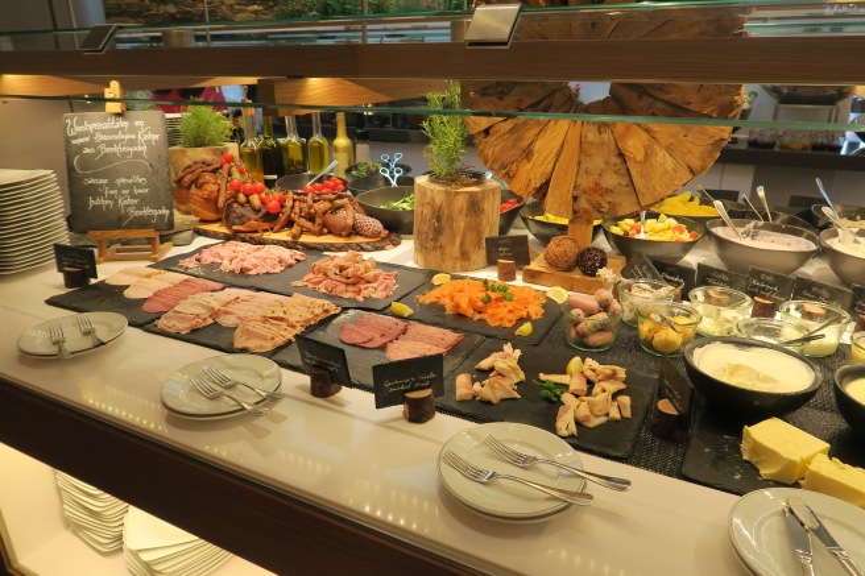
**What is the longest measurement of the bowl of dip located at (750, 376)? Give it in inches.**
Estimated 7.7 inches.

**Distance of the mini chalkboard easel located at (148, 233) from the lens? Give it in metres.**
Close to 1.808 metres.

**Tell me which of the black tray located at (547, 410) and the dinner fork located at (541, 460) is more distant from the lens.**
Probably the black tray.

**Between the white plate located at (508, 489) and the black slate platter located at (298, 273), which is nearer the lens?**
The white plate sits closer.

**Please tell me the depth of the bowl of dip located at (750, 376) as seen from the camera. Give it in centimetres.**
That's 113.1 centimetres.

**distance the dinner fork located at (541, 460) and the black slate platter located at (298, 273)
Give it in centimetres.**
Close to 90.4 centimetres.

